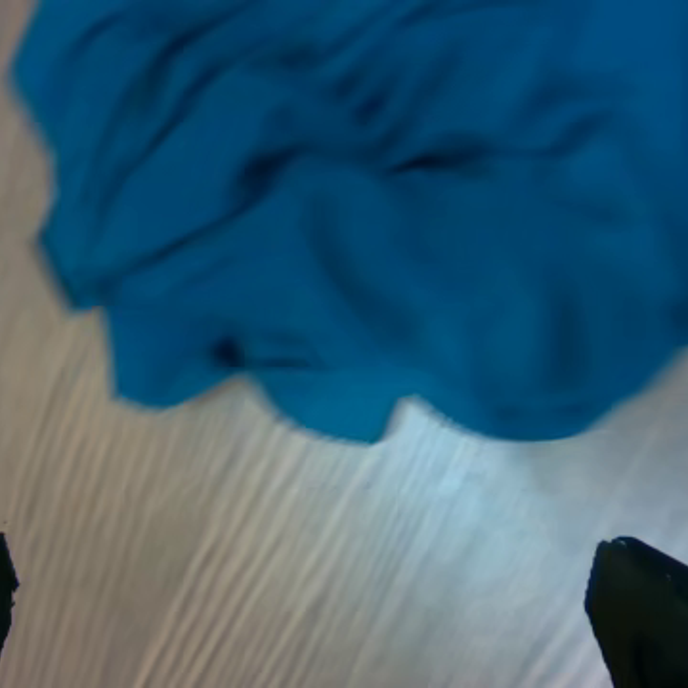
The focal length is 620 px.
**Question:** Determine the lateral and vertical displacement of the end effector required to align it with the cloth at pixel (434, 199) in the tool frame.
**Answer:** 5.3 cm to the right, 2.0 cm up

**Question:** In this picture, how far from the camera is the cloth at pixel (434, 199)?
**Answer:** 24.8 cm

